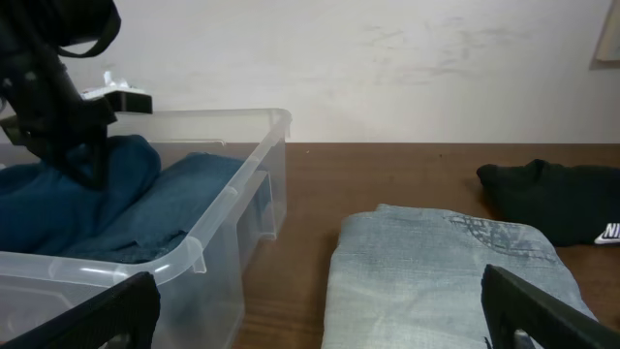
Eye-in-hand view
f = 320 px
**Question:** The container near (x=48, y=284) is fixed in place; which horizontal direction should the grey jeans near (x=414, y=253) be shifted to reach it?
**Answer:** left

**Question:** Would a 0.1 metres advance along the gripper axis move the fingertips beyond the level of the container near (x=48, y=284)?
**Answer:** yes

